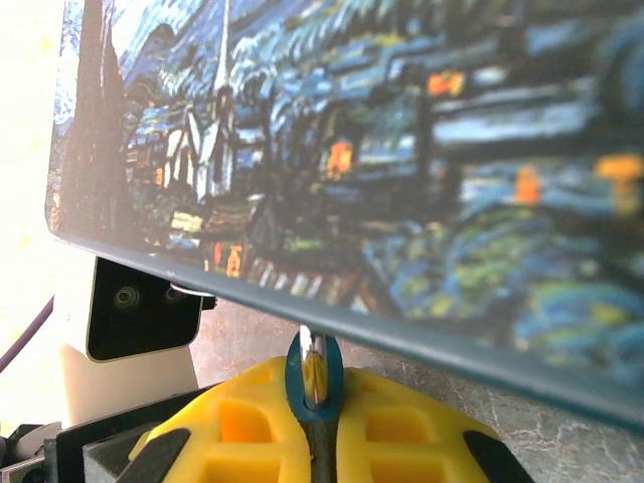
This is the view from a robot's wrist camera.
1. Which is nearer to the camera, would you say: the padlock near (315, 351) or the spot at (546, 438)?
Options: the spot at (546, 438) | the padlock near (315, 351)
the padlock near (315, 351)
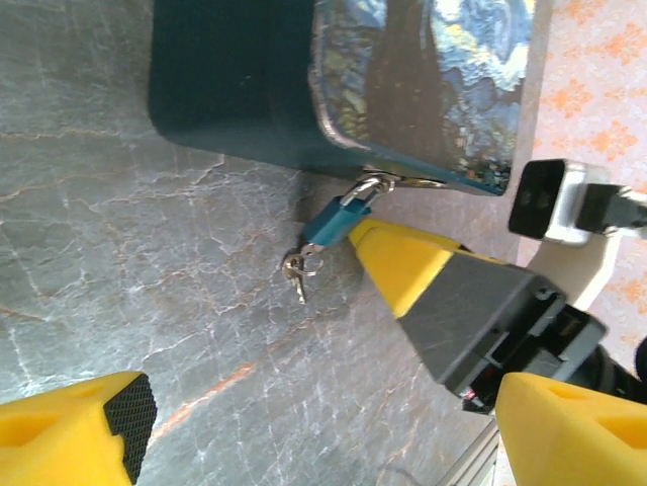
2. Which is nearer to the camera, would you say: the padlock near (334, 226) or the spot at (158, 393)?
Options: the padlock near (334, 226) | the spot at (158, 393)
the spot at (158, 393)
